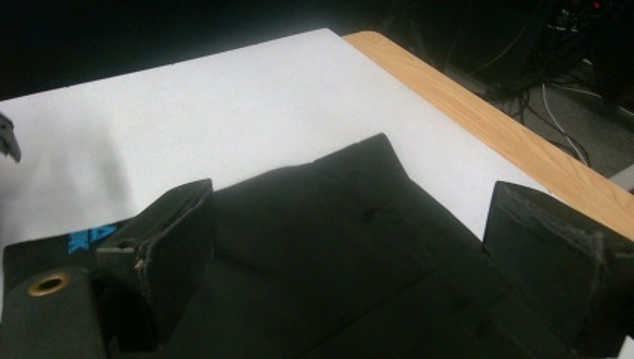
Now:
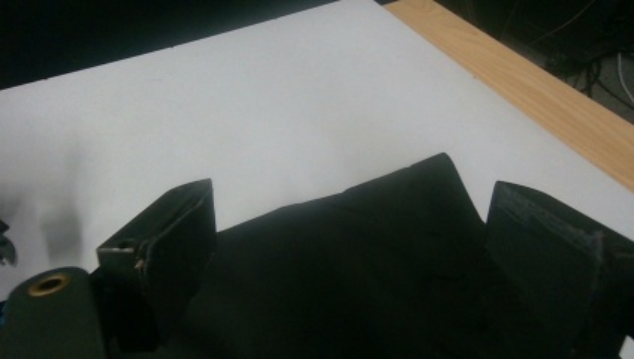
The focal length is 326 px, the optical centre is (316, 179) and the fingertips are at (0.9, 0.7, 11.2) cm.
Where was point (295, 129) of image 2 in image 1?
[275, 122]
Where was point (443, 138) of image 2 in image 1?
[384, 128]
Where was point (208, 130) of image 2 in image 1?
[208, 124]
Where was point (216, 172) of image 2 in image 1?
[216, 152]
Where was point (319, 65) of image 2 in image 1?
[291, 78]
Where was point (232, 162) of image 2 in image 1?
[228, 145]
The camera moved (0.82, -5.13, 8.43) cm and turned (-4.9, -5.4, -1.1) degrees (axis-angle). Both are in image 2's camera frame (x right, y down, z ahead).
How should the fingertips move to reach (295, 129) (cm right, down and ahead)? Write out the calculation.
Same point in image 1: (275, 122)
Lens distortion: small
With the camera's turn undone = (275, 122) rotated by (4.9, 5.4, 1.1) degrees = (307, 93)
Parallax in y = 93 - 129 = -36 px
Pixels from centre = 93 - 179 = -86 px
Depth = (focal length × move down - pixels from centre × move ahead) / parallax = (326 × (-5.13) - (-86) × 8.43) / (-36) = (-1672.38 - (-724.98)) / (-36) = -947.4 / (-36) = 26.3 cm
Right of the camera = (x - centre x) × depth / focal length = (295 - 316) × 26.3 / 326 = -1.7 cm
Down from the camera = (y - centre y) × depth / focal length = (129 - 179) × 26.3 / 326 = -4.0 cm
Offset = (right, down, depth) - fingertips = (-1.7, -4.0, 26.3) - (0.9, 0.7, 11.2) = (-2.6, -4.7, 15.1) cm
Is that point where the fingertips would close? no
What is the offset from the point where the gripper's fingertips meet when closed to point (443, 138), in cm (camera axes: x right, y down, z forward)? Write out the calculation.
Same point in image 1: (384, 128)
Lens distortion: small
With the camera's turn undone = (384, 128) rotated by (4.9, 5.4, 1.1) degrees = (420, 99)
Parallax in y = 99 - 138 = -39 px
Pixels from centre = 99 - 179 = -80 px
Depth = (focal length × move down - pixels from centre × move ahead) / parallax = (326 × (-5.13) - (-80) × 8.43) / (-39) = (-1672.38 - (-674.4)) / (-39) = -997.98 / (-39) = 25.6 cm
Right of the camera = (x - centre x) × depth / focal length = (443 - 316) × 25.6 / 326 = 10.0 cm
Down from the camera = (y - centre y) × depth / focal length = (138 - 179) × 25.6 / 326 = -3.2 cm
Offset = (right, down, depth) - fingertips = (10.0, -3.2, 25.6) - (0.9, 0.7, 11.2) = (9.1, -3.9, 14.4) cm
Is that point where the fingertips would close? no
